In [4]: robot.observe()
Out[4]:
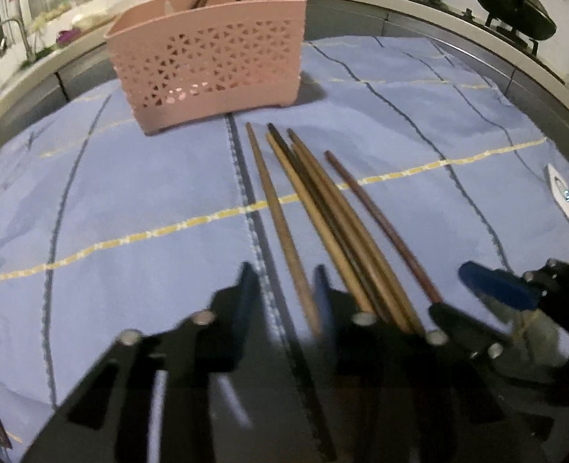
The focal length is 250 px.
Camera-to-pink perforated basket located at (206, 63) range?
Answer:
Around 0.151 meters.
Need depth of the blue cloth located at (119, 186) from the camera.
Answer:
About 0.157 meters from the camera.
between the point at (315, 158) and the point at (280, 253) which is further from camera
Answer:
The point at (315, 158) is deeper.
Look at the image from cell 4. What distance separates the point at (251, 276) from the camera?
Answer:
It's roughly 0.118 meters from the lens.
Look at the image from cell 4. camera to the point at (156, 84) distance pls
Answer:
Approximately 0.151 meters.
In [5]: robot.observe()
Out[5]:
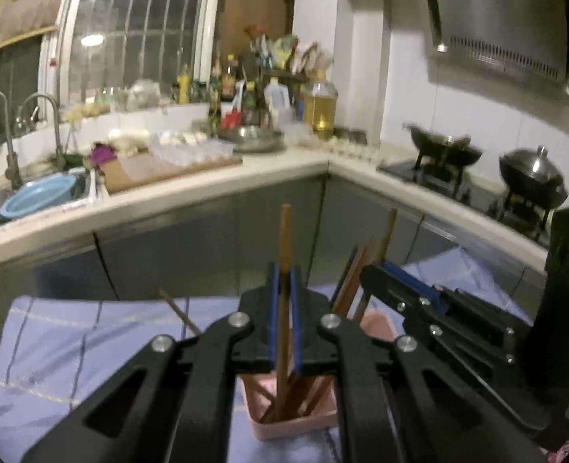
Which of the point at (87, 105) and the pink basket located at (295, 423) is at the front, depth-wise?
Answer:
The pink basket located at (295, 423) is in front.
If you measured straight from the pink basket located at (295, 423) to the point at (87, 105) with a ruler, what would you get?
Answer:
1.119 meters
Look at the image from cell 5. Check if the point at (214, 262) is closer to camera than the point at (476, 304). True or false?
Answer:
false
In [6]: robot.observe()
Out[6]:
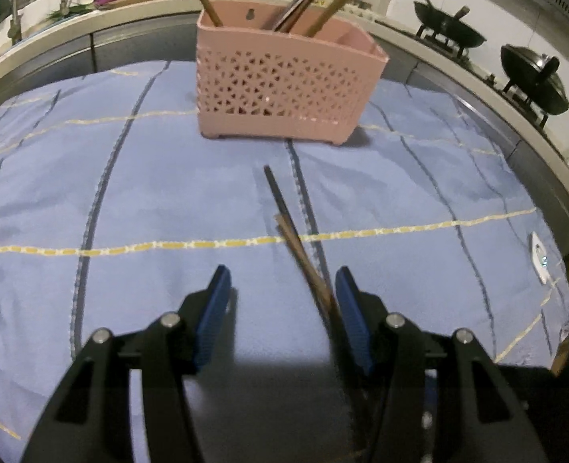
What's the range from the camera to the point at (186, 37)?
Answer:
Estimated at 0.434 meters.
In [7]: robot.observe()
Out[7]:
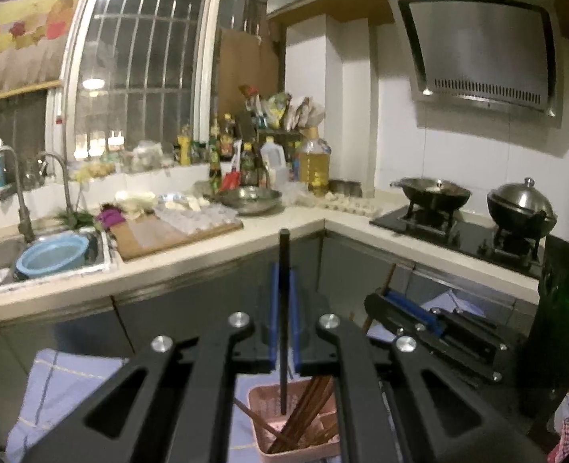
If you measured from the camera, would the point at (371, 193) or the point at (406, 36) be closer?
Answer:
the point at (406, 36)
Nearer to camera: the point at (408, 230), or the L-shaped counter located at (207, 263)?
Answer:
The L-shaped counter located at (207, 263) is closer.
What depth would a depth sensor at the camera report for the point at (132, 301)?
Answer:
0.497 meters.
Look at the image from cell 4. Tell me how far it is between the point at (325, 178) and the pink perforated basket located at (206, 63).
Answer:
Straight line: 0.128 meters.
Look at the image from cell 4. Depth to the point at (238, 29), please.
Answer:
Maybe 0.133 meters.
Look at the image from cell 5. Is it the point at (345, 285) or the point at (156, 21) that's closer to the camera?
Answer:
Looks like the point at (345, 285).
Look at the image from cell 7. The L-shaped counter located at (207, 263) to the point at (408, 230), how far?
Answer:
I get 0.657 meters.
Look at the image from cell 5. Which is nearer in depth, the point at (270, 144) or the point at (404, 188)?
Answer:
The point at (404, 188).
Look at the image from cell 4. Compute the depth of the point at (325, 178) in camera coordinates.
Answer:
Estimated at 0.160 meters.
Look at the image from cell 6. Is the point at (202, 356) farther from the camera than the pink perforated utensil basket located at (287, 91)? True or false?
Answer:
false
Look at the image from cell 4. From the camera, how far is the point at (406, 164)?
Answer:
Roughly 0.172 meters from the viewpoint.
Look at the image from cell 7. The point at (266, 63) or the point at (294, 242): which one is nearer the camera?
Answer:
The nearer one is the point at (294, 242).
